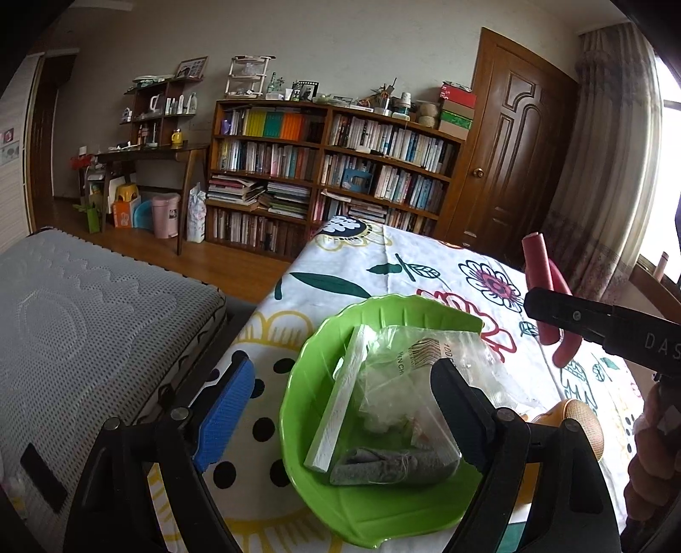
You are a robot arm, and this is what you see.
Q1. For my depth test, please say which of the roller @ (539, 264) and the wooden door @ (511, 141) is the farther object.
A1. the wooden door

Q2. For my depth test, please say which of the white foam strip @ (341, 396) and the floral tablecloth @ (426, 264) is the farther object.
A2. the floral tablecloth

Q3. For my depth test, please say which of the green leaf-shaped bowl @ (307, 353) and the bookshelf @ (332, 170) is the farther object.
A3. the bookshelf

Q4. For my depth test, please say which of the folded grey cloth @ (383, 466) and the surface at (252, 163) is the farther object.
A4. the surface at (252, 163)

Q5. For my depth test, please say which of the surface at (522, 301) and the surface at (382, 336) is the farther object.
A5. the surface at (522, 301)

Q6. For my depth test, please say which of the surface at (319, 198) and the surface at (364, 306) is the farther object.
A6. the surface at (319, 198)

Q7. Report the point-to-point distance between the surface at (364, 306) and the floral tablecloth @ (426, 264). Measure in centimeters.
A7. about 24.4cm

